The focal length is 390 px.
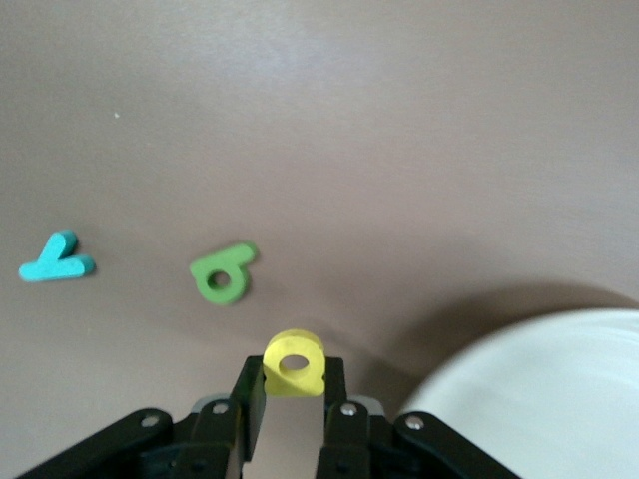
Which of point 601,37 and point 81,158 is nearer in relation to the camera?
point 601,37

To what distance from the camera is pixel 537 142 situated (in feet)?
0.56

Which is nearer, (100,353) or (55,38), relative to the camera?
(55,38)

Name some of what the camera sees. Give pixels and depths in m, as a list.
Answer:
- round cream-beige plate (544, 399): 0.186 m

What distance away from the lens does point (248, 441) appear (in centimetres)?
12.5

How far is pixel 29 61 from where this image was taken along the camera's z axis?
18.0cm

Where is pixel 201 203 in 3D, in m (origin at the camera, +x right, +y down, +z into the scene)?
(-0.058, -0.018, 0.187)

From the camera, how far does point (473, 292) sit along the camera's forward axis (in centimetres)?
18.4

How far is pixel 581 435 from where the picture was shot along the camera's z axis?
0.19 metres

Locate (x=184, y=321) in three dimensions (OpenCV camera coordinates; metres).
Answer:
(-0.071, 0.042, 0.199)

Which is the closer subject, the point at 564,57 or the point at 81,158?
the point at 564,57

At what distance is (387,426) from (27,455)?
23.1cm

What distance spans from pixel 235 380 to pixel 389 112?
15.5cm

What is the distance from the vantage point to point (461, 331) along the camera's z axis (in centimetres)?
18.8

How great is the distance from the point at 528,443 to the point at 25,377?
271 millimetres

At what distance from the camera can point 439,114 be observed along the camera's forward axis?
171 millimetres

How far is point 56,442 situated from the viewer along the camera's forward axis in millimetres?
221

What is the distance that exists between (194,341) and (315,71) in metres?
0.15
